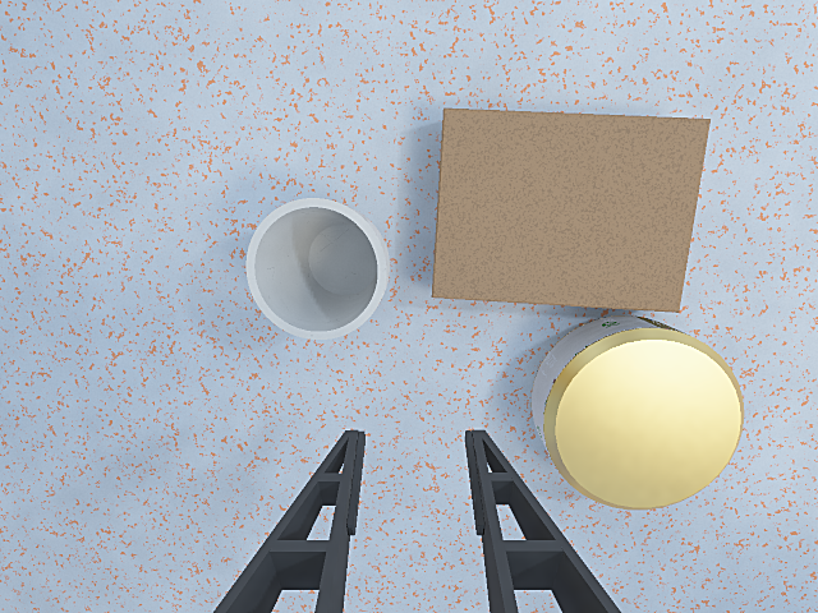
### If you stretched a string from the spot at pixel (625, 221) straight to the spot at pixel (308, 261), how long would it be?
14.4 centimetres

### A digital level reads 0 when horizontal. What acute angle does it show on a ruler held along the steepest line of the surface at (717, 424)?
0 degrees

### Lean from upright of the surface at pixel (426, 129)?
90 degrees

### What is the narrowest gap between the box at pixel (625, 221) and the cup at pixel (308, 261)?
1.9 centimetres

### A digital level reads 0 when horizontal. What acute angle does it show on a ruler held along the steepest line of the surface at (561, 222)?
0 degrees

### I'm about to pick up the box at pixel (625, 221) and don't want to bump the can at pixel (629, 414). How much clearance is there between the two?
0.6 centimetres

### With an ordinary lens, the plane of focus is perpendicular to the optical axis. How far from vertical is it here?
79 degrees

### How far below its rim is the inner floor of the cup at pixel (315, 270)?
5.2 centimetres

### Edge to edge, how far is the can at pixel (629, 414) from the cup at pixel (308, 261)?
8.4 centimetres

